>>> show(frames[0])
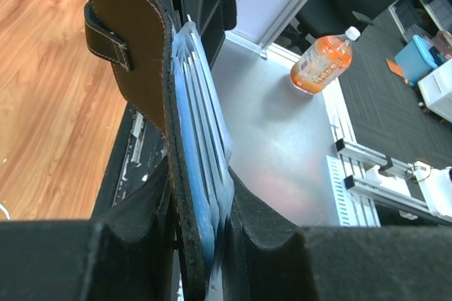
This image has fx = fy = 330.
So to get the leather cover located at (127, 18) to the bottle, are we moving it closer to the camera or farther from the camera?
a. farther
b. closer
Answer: a.
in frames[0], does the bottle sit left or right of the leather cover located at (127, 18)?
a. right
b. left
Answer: a.
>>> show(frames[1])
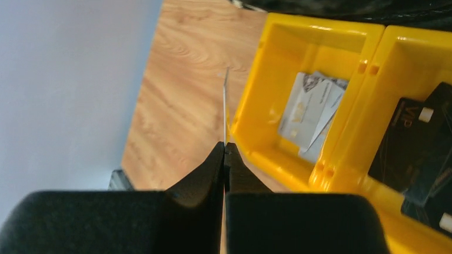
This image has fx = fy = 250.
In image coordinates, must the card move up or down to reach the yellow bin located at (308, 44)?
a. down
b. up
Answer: b.
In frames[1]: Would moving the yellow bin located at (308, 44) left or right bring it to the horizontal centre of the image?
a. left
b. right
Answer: a.
